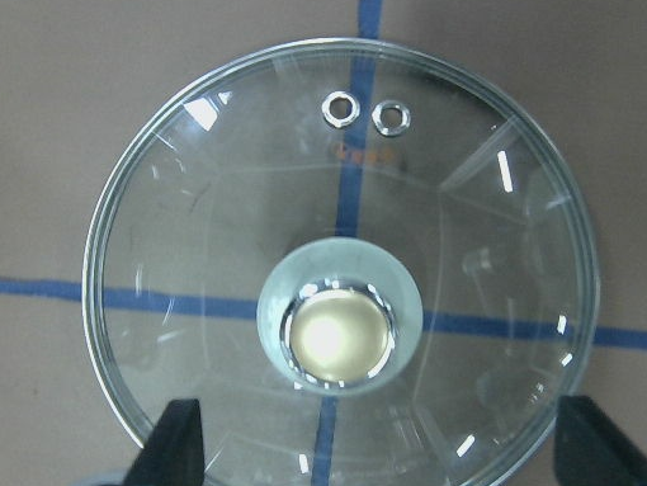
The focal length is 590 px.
Q: Is the lid left or right of the robot hand?
A: left
Q: What up/down adjustment of the end effector, in its own frame, centers it on the lid?
A: 1.2 inches up
Q: what's the forward distance to the lid from the fingertips along the tool axis
A: 3.5 inches
